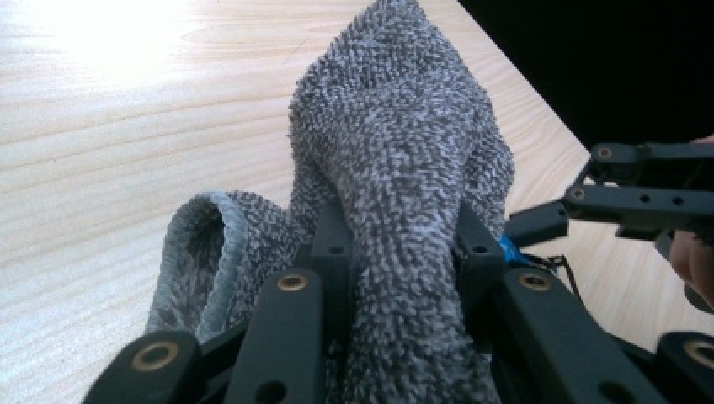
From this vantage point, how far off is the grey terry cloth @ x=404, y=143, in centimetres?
8 cm
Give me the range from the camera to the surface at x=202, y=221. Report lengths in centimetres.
11 cm
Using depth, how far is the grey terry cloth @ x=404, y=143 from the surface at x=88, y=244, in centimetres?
13 cm
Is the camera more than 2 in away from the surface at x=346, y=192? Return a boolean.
true
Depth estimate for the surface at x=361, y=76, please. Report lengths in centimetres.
10 cm
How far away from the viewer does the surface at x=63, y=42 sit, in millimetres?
173 mm
